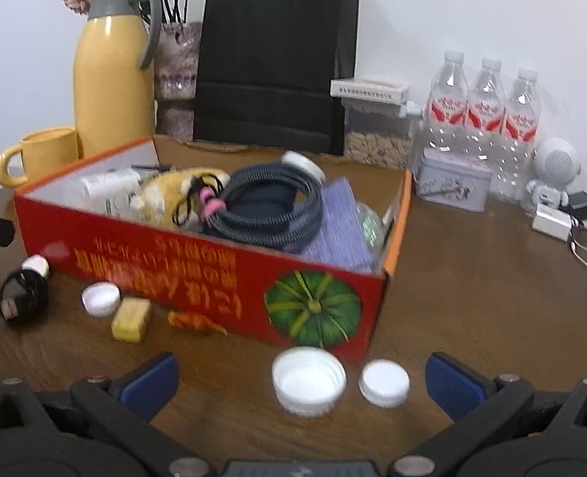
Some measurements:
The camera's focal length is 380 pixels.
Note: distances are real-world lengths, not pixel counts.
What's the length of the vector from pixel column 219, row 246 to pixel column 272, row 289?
Approximately 1.6 inches.
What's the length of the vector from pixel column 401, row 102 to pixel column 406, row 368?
Approximately 14.5 inches.
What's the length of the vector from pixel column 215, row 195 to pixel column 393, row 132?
Approximately 13.0 inches.
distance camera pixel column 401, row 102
Approximately 18.9 inches.
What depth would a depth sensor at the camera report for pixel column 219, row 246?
Approximately 8.8 inches.
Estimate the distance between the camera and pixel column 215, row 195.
Approximately 11.9 inches.
